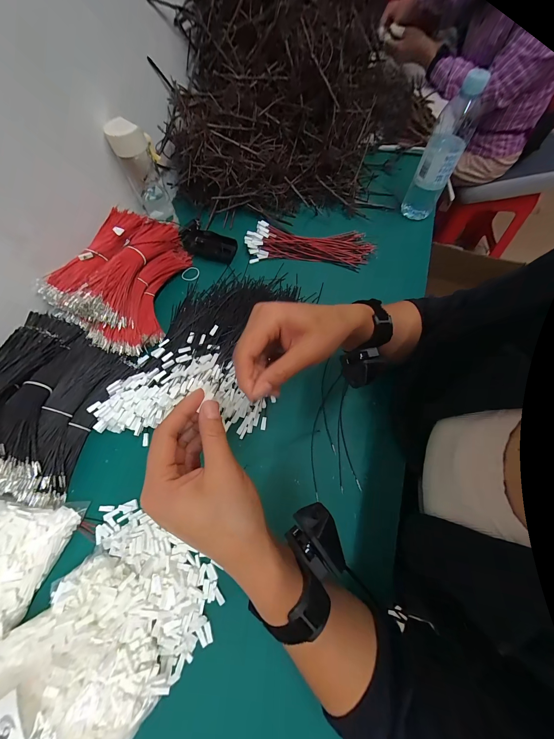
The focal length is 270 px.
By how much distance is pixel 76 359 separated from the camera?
426 millimetres

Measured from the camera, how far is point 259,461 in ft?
1.308

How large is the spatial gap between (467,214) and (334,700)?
1.653 m

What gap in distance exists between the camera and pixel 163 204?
0.585 meters

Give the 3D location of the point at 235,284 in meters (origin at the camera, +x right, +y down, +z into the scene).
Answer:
(-0.080, -0.164, 0.524)

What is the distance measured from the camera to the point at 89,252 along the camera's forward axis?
1.430 ft

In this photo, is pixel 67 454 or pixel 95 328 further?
pixel 95 328

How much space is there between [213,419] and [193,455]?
5.3cm

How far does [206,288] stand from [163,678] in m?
0.543

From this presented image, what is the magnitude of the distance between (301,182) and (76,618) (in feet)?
2.708

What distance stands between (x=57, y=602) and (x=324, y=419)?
0.391m

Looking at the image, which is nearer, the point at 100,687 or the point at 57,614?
the point at 100,687

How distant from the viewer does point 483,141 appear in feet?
3.226

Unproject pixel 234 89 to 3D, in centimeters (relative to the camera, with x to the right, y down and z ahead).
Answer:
(-8.1, -53.2, 52.1)

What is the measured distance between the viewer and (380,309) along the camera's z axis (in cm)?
31.6

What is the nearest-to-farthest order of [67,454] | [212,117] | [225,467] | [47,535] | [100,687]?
[225,467], [100,687], [47,535], [67,454], [212,117]

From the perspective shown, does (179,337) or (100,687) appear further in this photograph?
(179,337)

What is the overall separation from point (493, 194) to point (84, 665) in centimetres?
176.7

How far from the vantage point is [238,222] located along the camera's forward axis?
0.614m

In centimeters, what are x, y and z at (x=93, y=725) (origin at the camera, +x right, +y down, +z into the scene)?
(-17.4, 33.7, 25.9)

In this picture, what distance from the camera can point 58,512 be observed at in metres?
0.360

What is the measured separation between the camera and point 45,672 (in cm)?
27.7

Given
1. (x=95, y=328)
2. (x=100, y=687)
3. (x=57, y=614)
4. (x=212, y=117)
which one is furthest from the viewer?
(x=212, y=117)
